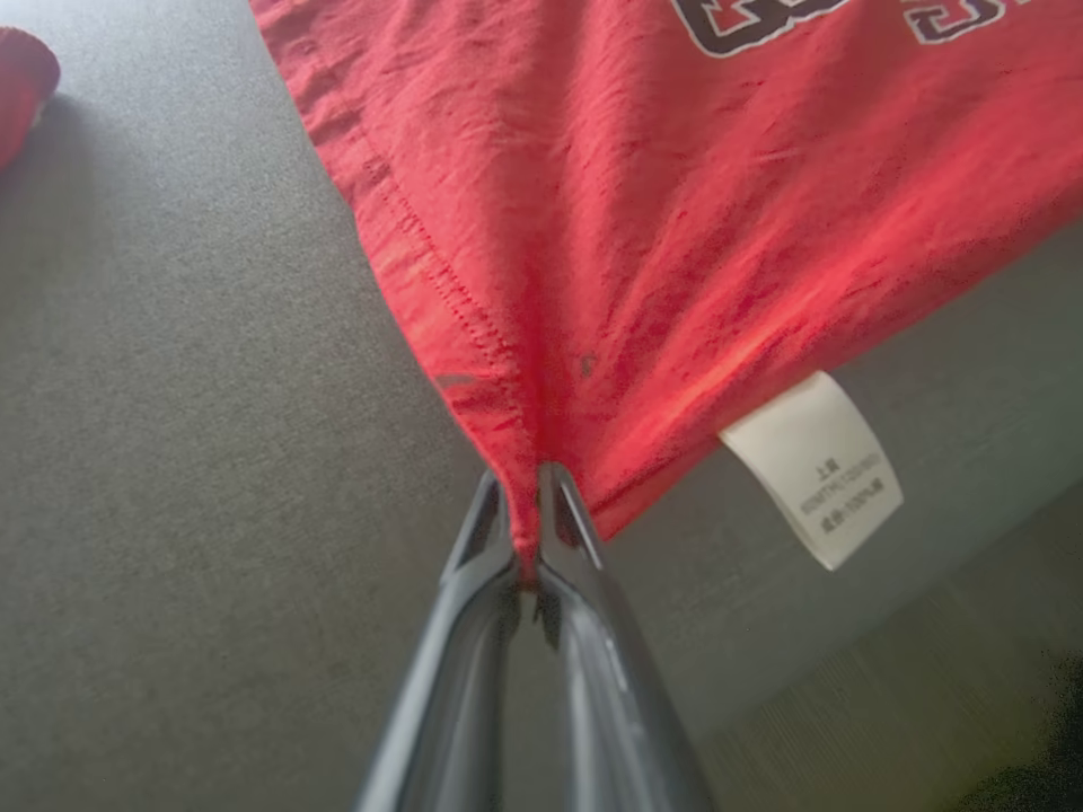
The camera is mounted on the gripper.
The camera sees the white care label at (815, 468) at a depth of 10cm.
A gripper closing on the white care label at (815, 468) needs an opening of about 3cm.
